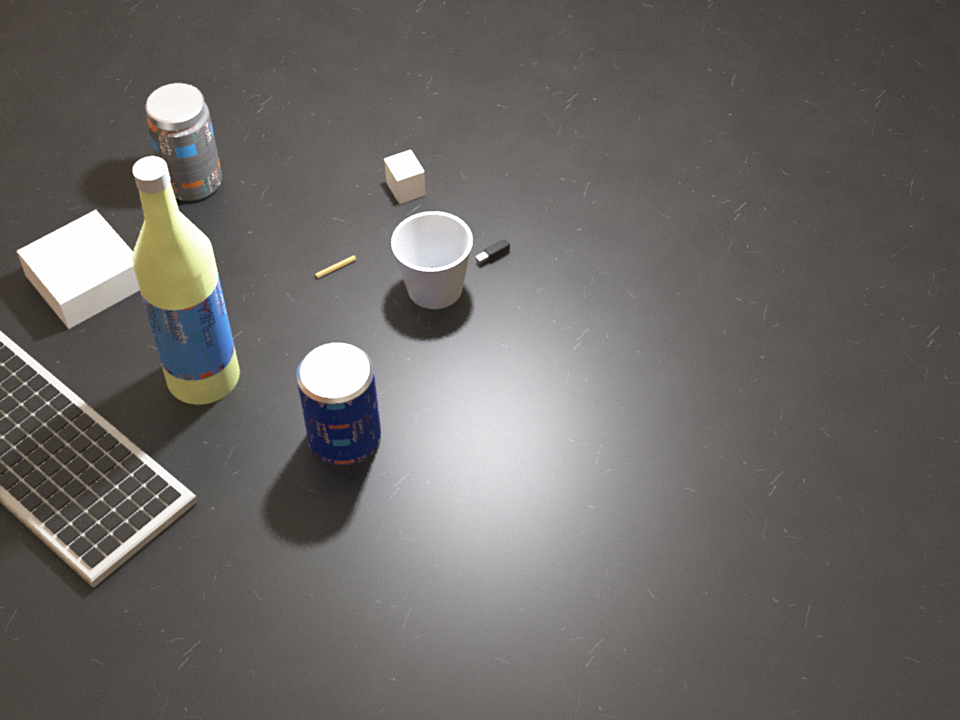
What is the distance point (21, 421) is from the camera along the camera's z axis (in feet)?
5.25

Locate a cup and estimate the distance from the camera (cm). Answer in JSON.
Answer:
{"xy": [432, 251], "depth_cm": 171.8}

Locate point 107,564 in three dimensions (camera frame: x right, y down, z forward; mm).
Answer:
(-352, 193, 1493)

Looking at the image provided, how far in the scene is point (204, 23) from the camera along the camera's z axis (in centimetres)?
200.7

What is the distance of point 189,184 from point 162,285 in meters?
0.33

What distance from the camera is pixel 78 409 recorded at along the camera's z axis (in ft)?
5.27

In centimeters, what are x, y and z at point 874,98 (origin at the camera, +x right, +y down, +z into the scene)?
(47.3, -31.3, 189.3)

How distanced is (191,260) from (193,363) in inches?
5.36

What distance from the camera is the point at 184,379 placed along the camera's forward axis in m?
1.60

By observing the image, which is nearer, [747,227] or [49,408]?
[49,408]

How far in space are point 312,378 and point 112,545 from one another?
0.812 ft

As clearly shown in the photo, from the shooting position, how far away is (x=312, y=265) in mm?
1744

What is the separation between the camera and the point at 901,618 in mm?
1455

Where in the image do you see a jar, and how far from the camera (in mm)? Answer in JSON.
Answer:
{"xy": [184, 140], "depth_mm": 1732}

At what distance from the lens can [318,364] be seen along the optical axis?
1516mm

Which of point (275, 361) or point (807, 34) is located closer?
point (275, 361)

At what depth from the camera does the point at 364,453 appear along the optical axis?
156.8 centimetres

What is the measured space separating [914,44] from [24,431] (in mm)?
1155

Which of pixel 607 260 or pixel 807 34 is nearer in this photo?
pixel 607 260
